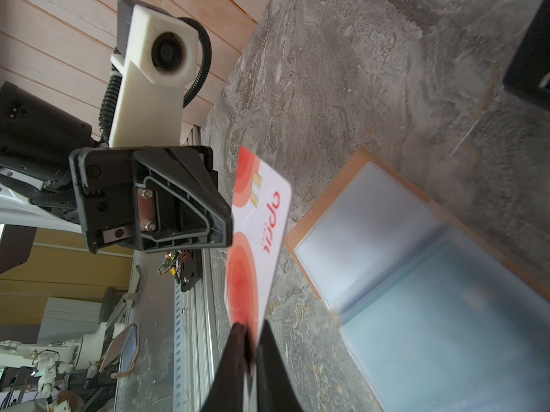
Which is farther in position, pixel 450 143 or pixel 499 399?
pixel 450 143

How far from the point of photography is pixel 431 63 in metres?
0.18

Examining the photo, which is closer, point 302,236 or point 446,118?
point 446,118

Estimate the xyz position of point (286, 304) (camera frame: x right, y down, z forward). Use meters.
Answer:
(0.009, 0.090, 0.229)

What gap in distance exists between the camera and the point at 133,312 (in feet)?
2.12

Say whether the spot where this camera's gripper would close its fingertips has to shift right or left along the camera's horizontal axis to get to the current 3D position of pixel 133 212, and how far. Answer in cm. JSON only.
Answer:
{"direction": "left", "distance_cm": 8.5}

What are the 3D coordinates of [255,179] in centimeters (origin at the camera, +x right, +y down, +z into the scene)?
(-0.8, -0.9, 8.6)

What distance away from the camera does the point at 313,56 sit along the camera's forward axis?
11.24 inches

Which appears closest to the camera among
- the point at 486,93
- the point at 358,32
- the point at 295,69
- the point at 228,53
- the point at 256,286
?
the point at 256,286

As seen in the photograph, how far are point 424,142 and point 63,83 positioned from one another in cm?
68.7

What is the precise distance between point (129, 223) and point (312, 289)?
0.15 meters

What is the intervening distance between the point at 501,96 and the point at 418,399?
0.543 ft

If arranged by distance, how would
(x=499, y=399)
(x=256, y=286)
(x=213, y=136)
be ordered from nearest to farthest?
(x=256, y=286) → (x=499, y=399) → (x=213, y=136)

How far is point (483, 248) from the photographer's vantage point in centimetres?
13.5

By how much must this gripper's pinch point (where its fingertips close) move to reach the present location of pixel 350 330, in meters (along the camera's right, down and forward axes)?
(0.063, 0.031, 0.072)

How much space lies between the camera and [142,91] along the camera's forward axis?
0.14m

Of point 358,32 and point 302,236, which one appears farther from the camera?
point 358,32

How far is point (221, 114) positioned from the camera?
1.570ft

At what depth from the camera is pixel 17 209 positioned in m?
0.24

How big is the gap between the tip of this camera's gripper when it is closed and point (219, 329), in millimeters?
243

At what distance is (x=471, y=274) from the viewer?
0.13m

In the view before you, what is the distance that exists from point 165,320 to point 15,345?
29.08 inches

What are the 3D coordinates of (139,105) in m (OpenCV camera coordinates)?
(-0.089, -0.062, 0.140)

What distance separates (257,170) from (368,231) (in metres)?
0.12

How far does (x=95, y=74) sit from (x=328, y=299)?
635 mm

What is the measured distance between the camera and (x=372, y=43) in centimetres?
22.5

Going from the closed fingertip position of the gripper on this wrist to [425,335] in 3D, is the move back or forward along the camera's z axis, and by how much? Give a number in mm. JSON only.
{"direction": "forward", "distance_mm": 45}
